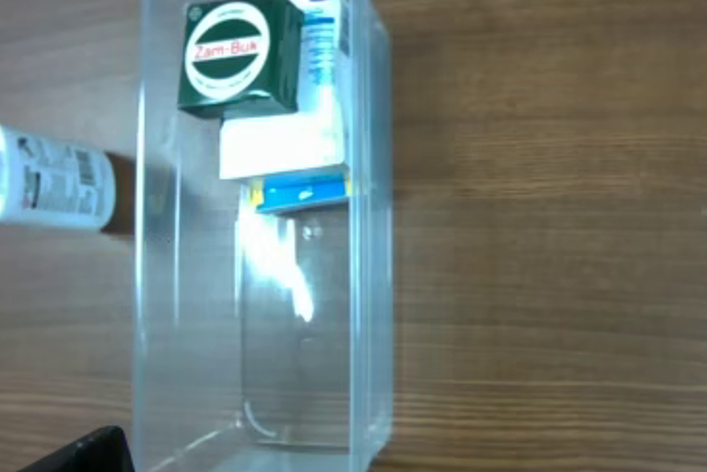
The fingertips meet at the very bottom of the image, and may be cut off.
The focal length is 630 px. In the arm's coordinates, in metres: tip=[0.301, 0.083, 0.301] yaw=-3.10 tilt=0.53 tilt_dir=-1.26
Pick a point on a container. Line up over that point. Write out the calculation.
Container: at (264, 390)
Where the gripper would land: (526, 325)
Gap right in the image ≈ -0.179 m
Gap up in the image ≈ -0.050 m
Image right, in the arm's axes = (cos(yaw), sin(yaw)) = (cos(-3.10), sin(-3.10)) = (-0.999, -0.042)
Image up, in the arm's axes = (-sin(yaw), cos(yaw)) = (0.042, -0.999)
Move = gap right · image right + gap up · image up = -0.179 · (-0.999, -0.042) + (-0.050) · (0.042, -0.999) = (0.177, 0.057) m
Target = tip + move = (0.301, 0.083) + (0.177, 0.057) = (0.478, 0.140) m
Length of the move = √(0.177² + 0.057²) = 0.186 m
Lined up before the move (within 0.02 m)? 0.186 ≥ 0.02, so no
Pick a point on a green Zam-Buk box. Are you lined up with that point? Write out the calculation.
Green Zam-Buk box: at (243, 31)
Where the gripper would land: (526, 325)
Gap right in the image ≈ -0.150 m
Gap up in the image ≈ 0.163 m
Image right, in the arm's axes = (cos(yaw), sin(yaw)) = (cos(-3.10), sin(-3.10)) = (-0.999, -0.042)
Image up, in the arm's axes = (-sin(yaw), cos(yaw)) = (0.042, -0.999)
Move = gap right · image right + gap up · image up = -0.150 · (-0.999, -0.042) + 0.163 · (0.042, -0.999) = (0.157, -0.157) m
Target = tip + move = (0.301, 0.083) + (0.157, -0.157) = (0.458, -0.074) m
Length of the move = √(0.157² + (-0.157)²) = 0.222 m
Lined up (within 0.02 m)? 0.222 ≥ 0.02, so no
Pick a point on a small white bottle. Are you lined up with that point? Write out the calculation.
Small white bottle: at (37, 182)
Where the gripper would land: (526, 325)
Gap right in the image ≈ -0.303 m
Gap up in the image ≈ 0.087 m
Image right, in the arm's axes = (cos(yaw), sin(yaw)) = (cos(-3.10), sin(-3.10)) = (-0.999, -0.042)
Image up, in the arm's axes = (-sin(yaw), cos(yaw)) = (0.042, -0.999)
Move = gap right · image right + gap up · image up = -0.303 · (-0.999, -0.042) + 0.087 · (0.042, -0.999) = (0.306, -0.074) m
Target = tip + move = (0.301, 0.083) + (0.306, -0.074) = (0.607, 0.009) m
Length of the move = √(0.306² + (-0.074)²) = 0.315 m
Lined up (within 0.02 m)? 0.315 ≥ 0.02, so no
